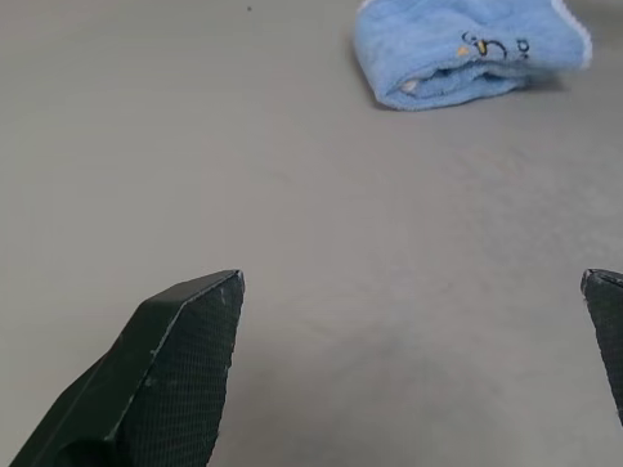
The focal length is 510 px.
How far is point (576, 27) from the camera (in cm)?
34.8
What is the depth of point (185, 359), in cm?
7.5
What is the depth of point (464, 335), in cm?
20.9
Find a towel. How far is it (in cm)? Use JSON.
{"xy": [440, 40], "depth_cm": 32.9}
